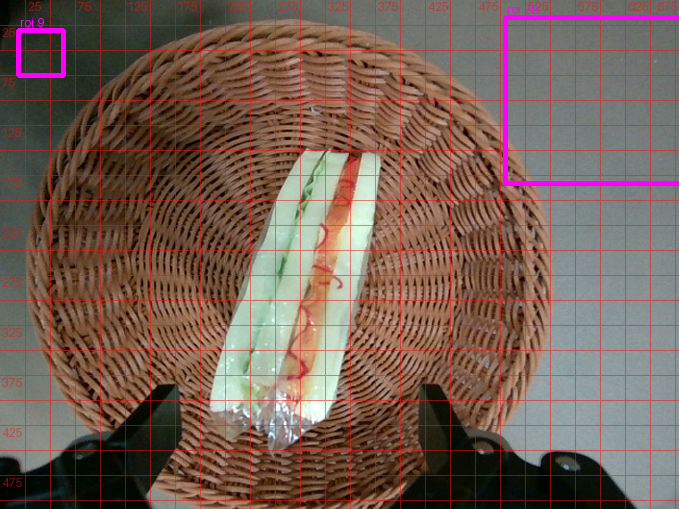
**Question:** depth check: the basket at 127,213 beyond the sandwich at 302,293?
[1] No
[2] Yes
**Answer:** 2

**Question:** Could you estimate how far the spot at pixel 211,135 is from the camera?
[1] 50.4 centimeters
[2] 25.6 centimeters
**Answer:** 2

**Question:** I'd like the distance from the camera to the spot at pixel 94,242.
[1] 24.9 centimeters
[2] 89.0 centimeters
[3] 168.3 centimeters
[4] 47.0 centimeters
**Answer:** 1

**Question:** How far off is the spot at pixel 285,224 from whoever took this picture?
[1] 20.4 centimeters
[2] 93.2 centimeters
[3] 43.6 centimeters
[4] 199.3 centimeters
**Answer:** 1

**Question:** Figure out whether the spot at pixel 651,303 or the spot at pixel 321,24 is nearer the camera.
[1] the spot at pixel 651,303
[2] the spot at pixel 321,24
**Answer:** 2

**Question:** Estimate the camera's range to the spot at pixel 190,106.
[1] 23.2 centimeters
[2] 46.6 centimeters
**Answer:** 1

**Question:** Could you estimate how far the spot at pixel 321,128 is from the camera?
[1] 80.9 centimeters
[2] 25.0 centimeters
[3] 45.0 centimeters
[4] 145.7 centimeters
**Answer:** 2

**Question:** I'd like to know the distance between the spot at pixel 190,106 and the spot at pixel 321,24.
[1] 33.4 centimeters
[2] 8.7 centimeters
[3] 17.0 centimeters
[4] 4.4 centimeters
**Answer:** 2

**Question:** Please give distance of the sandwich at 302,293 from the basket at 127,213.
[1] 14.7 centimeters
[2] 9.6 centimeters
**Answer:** 1

